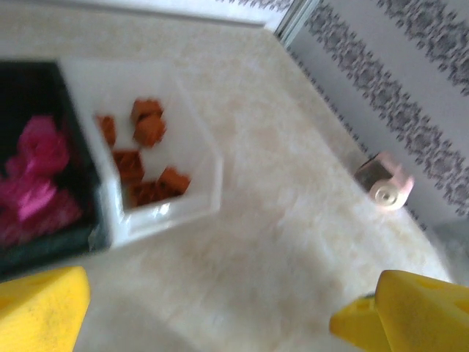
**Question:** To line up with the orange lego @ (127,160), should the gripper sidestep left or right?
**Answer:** left

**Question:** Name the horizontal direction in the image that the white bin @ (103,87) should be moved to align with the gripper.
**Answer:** right

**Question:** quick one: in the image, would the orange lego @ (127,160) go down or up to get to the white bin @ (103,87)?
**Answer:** up

